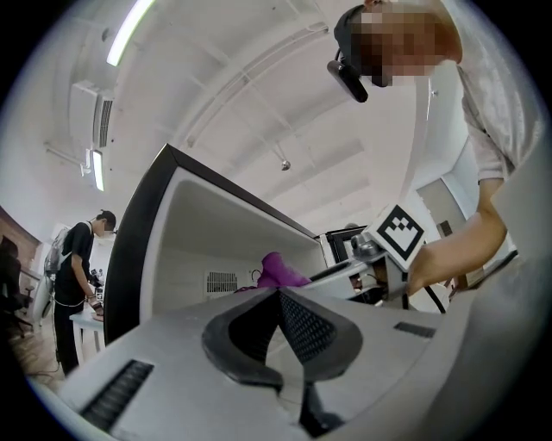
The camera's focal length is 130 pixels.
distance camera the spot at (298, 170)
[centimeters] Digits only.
327

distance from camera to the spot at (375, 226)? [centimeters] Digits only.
13

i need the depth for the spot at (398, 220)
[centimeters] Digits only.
12

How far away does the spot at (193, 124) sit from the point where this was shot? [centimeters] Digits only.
179

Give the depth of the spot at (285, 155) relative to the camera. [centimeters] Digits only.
286

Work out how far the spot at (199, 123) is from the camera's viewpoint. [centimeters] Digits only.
185

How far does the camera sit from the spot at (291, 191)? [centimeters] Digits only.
385

